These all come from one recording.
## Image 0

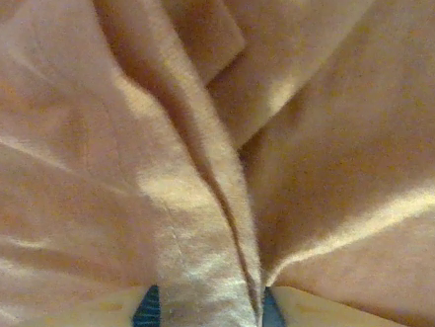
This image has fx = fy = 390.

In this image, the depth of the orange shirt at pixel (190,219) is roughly 0.087 meters.
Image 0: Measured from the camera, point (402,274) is 0.103 meters away.
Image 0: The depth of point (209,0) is 0.073 meters.
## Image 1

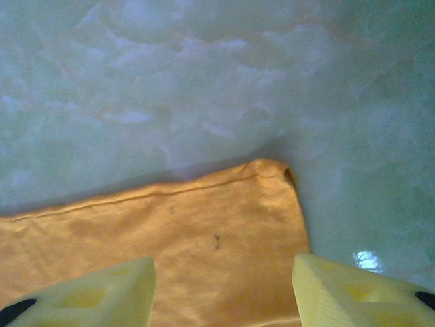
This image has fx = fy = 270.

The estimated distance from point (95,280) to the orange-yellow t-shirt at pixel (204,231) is 0.100 meters.
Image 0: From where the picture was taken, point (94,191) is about 0.094 meters away.
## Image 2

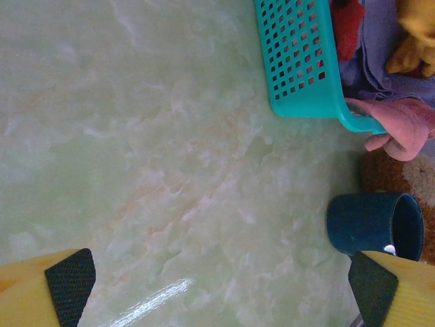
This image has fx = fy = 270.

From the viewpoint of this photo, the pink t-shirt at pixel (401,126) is 0.254 meters away.
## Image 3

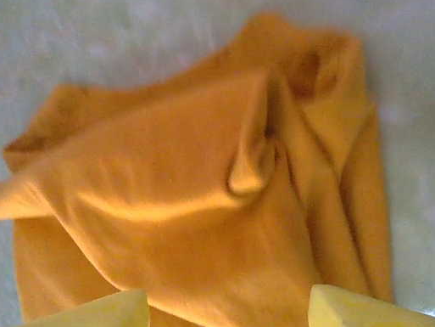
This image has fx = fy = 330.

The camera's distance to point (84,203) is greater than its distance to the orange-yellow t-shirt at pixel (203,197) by 0.023 meters.
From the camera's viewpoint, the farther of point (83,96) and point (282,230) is point (83,96).
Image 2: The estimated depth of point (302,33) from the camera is 0.247 meters.
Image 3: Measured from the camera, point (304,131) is 0.117 meters away.
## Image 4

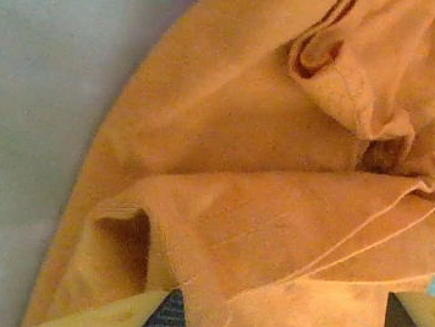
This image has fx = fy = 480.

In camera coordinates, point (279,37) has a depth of 0.104 meters.
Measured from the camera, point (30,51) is 0.094 meters away.
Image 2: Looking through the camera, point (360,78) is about 0.302 meters away.
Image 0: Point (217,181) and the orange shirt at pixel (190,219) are 0.011 meters apart.
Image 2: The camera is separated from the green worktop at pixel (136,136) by 0.225 meters.
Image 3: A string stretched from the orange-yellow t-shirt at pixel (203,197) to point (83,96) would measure 0.120 meters.
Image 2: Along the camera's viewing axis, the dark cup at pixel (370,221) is 0.311 meters out.
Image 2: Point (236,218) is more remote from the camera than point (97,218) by 0.075 meters.
